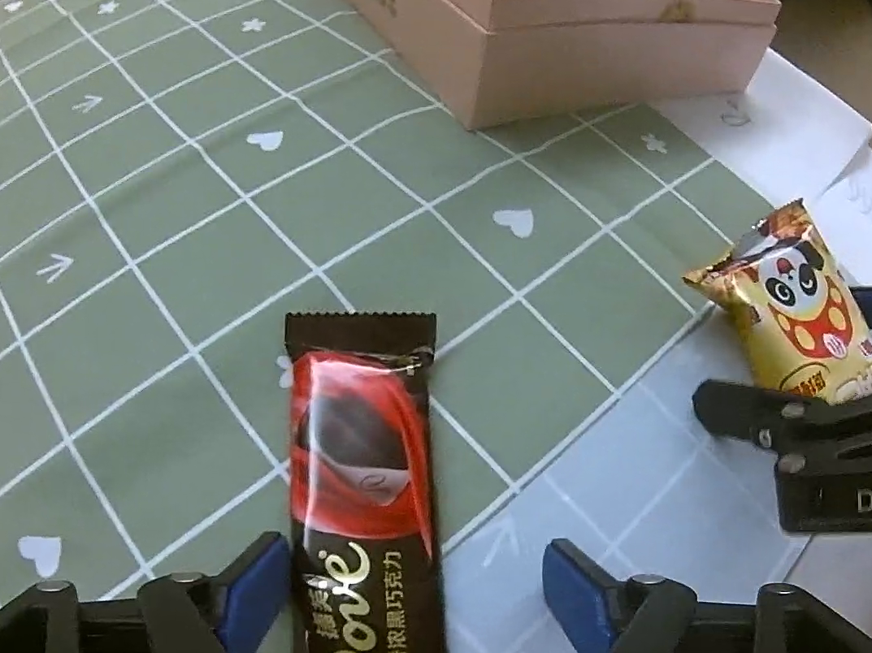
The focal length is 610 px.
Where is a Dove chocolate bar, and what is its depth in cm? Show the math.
Pixel: (365, 554)
Endpoints: (290, 516), (433, 512)
Size in the image = √((433 − 290)² + (516 − 512)²) = 143 px
Real size ≈ 3.9 cm
Distance = focal length × real size ÷ size in the image = 610 × 3.9 ÷ 143 = 16.6 cm
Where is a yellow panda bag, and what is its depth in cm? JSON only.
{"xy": [780, 286], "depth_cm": 18.4}
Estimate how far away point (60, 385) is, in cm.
17.8
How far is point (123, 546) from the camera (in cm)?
16.0
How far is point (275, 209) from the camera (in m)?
0.21
